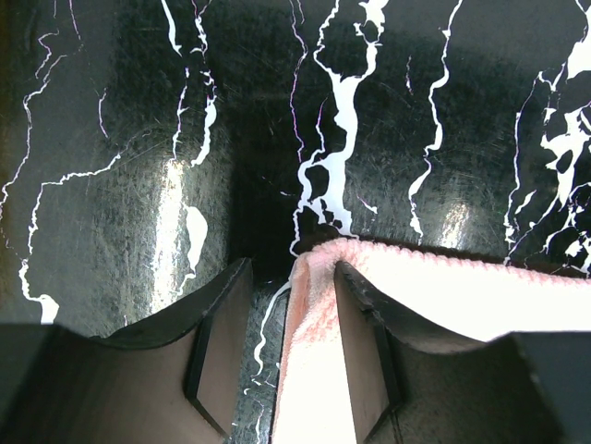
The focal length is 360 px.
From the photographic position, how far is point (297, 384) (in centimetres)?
16.1

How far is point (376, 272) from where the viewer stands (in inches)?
6.00

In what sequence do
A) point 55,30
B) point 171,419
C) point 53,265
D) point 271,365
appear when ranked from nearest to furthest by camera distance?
point 171,419, point 55,30, point 53,265, point 271,365

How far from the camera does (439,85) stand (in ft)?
0.457

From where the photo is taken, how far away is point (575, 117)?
0.483 ft

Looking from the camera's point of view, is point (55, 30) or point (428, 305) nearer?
point (55, 30)

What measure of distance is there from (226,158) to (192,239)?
3.6cm

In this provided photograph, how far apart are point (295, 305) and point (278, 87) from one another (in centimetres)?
8.8

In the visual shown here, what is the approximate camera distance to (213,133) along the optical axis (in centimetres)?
13.7

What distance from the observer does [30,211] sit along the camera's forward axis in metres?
0.139

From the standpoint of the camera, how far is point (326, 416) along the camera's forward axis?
0.553 ft

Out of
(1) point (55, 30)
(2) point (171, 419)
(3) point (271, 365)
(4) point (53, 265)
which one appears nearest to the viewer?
(2) point (171, 419)

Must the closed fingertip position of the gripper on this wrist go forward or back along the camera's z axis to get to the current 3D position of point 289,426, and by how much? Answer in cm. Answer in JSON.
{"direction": "forward", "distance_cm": 2.1}

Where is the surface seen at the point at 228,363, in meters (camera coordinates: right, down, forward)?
(-0.021, 0.042, 0.110)

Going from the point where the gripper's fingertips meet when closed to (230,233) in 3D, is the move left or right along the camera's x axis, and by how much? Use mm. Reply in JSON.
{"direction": "left", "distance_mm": 25}

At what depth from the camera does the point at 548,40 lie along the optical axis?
0.138 metres

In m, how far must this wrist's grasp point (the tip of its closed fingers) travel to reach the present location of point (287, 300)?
0.016

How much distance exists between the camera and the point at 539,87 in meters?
0.143

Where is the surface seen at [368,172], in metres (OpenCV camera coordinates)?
(0.029, -0.021, 0.146)

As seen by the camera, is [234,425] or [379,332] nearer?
[379,332]

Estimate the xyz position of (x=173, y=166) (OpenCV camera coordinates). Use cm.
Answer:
(-4.8, -2.3, 13.9)

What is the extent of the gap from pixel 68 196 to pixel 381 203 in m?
0.125

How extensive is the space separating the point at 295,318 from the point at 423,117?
0.321 feet

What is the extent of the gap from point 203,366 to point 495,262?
0.452 feet

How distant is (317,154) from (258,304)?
6.9cm

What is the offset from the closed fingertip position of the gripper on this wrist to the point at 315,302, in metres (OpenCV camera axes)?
(0.010, 0.013, 0.003)

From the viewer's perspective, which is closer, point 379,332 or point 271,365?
point 379,332
